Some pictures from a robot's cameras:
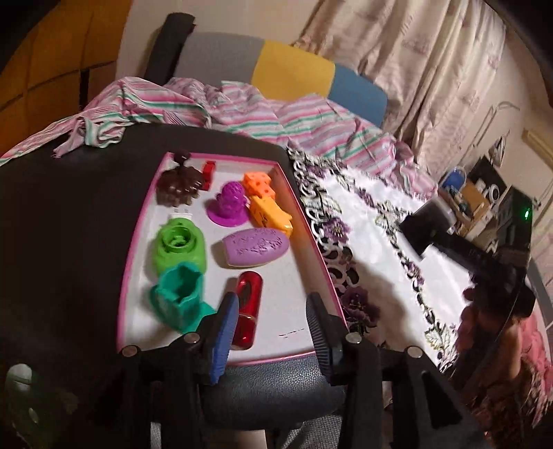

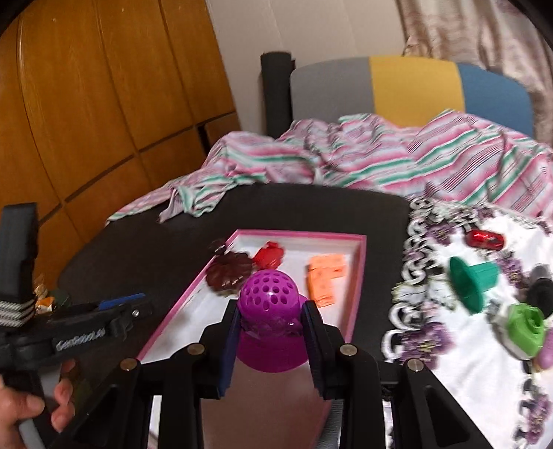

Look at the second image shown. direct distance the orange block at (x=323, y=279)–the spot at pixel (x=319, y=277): 0.6 centimetres.
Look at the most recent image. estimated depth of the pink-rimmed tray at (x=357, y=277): 21.4 centimetres.
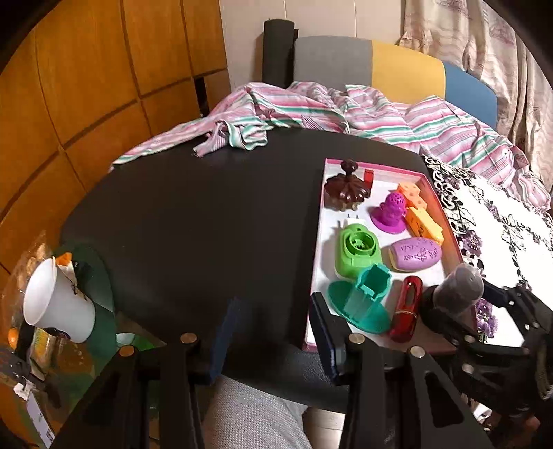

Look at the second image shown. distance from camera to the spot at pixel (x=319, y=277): 23.5 centimetres.
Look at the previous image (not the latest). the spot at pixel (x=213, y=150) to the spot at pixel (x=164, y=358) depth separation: 53.2 centimetres.
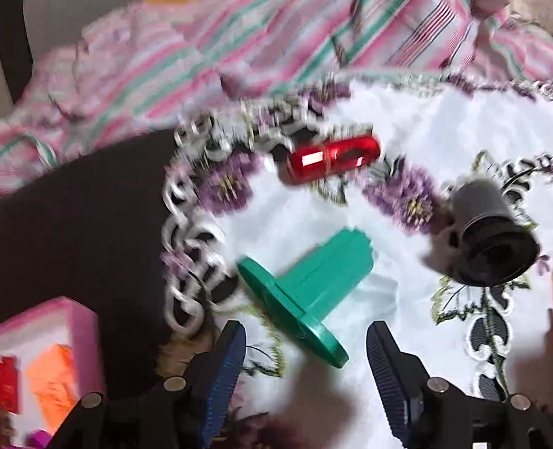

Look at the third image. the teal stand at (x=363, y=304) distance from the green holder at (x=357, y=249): 5.8 centimetres.
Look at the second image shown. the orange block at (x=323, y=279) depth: 23.0 centimetres.
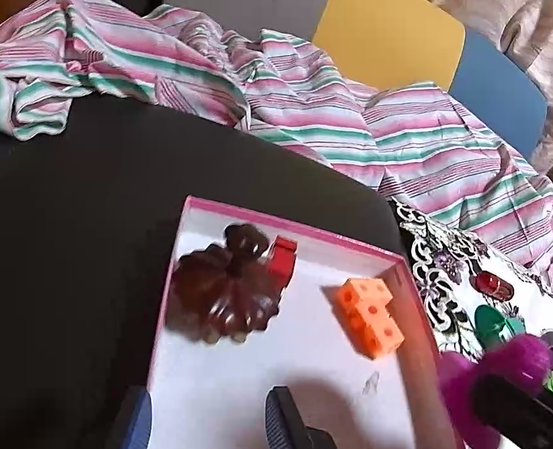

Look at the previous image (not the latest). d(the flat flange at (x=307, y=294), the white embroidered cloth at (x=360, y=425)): 7.8 centimetres.
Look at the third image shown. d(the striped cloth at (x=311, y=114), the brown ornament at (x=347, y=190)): 43.9 centimetres.
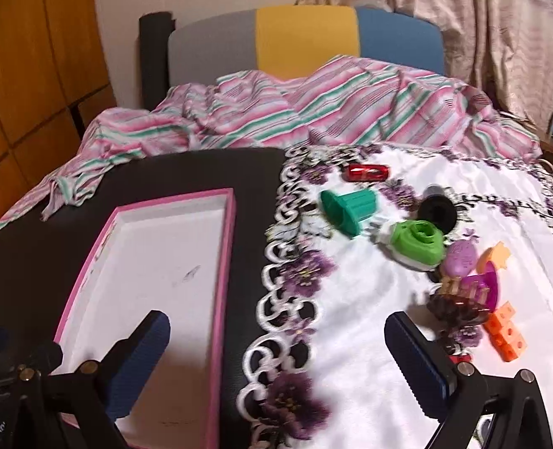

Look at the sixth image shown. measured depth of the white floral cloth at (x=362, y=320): 21.5 centimetres.
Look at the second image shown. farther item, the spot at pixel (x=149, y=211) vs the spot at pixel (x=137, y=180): The spot at pixel (x=137, y=180).
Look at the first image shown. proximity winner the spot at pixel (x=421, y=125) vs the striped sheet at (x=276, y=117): The striped sheet at (x=276, y=117).
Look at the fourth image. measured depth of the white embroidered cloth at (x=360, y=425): 12.2 centimetres.
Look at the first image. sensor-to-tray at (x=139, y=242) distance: 17.9 centimetres.
